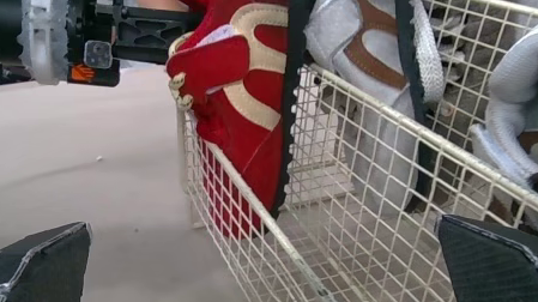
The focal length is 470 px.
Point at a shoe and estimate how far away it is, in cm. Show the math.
Location: (235, 68)
Edges: (166, 67), (297, 84)
Size in pixels = √((297 − 166)² + (84 − 67)²) = 132 px
Actual size ≈ 6.8 cm
Distance = focal length × actual size ÷ size in pixels = 470 × 6.8 ÷ 132 = 24.2 cm
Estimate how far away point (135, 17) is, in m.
0.26
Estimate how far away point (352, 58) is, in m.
0.24
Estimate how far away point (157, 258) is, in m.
0.33
